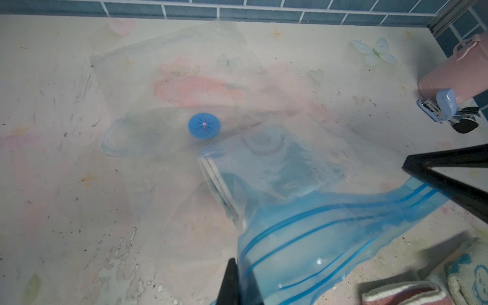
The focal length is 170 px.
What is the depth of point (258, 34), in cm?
38.9
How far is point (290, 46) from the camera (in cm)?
39.0
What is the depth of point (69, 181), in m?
0.246
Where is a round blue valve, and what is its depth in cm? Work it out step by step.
Position in the image: (204, 124)
Edges: (188, 125), (220, 125)
Apparent span = 220 - 188 = 32 px
Real span ≈ 5.5 cm
Depth = focal length * real span / apparent span = 170 * 5.5 / 32 = 29.2 cm
